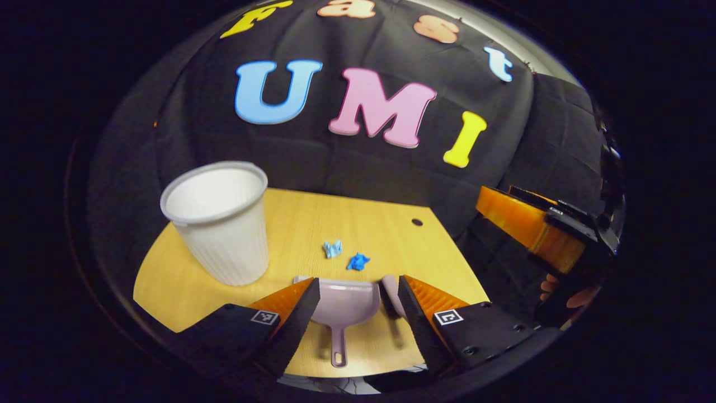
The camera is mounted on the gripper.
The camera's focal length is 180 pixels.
The depth of the point at (339, 119) is 46.5cm.
Measured from the camera, the closer of the point at (339, 329) and the point at (398, 272) is the point at (339, 329).
From where the picture was taken, the point at (381, 184) is about 64.5cm away.
The point at (380, 164) has a depth from the camera of 58.6cm.
